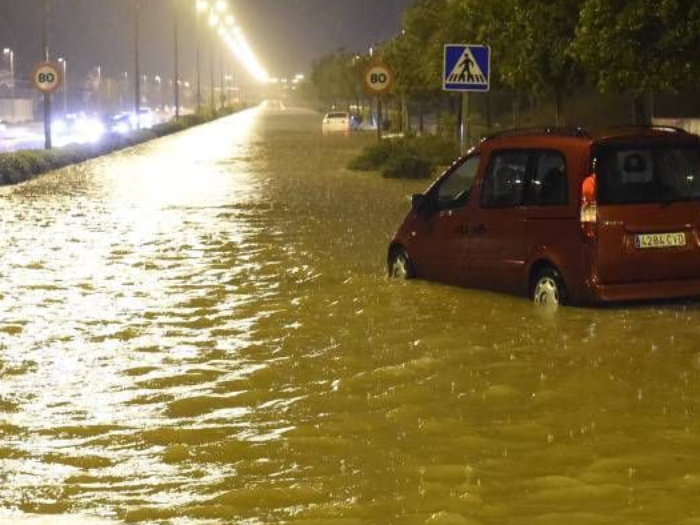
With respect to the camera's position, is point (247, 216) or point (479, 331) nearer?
point (479, 331)

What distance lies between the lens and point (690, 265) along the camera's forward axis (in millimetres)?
13863

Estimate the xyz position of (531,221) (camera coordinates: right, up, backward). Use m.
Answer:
(1.57, 0.35, -14.20)

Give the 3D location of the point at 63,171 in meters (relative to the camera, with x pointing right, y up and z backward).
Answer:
(-7.26, 2.31, -41.45)

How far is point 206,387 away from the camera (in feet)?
35.8

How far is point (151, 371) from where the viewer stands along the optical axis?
37.8ft

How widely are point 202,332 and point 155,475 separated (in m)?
4.96

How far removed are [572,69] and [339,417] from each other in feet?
82.3

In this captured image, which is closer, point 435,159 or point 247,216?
point 247,216

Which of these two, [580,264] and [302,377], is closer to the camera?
[302,377]

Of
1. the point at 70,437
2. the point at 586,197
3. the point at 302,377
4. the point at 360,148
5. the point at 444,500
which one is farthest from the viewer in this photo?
the point at 360,148

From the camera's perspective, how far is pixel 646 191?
1374 cm

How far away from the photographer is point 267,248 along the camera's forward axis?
20334mm

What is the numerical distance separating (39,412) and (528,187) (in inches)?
226

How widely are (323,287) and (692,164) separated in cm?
405

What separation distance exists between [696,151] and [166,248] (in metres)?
8.29

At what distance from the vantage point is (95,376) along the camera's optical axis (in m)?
11.3

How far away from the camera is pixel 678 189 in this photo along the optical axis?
1387 cm

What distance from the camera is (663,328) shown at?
1323 centimetres

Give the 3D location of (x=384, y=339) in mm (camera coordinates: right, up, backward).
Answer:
(270, -598, -12836)

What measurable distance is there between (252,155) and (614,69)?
28.0 metres

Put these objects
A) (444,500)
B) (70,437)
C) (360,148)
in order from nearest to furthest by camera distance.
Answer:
(444,500), (70,437), (360,148)

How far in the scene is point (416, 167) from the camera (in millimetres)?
38456
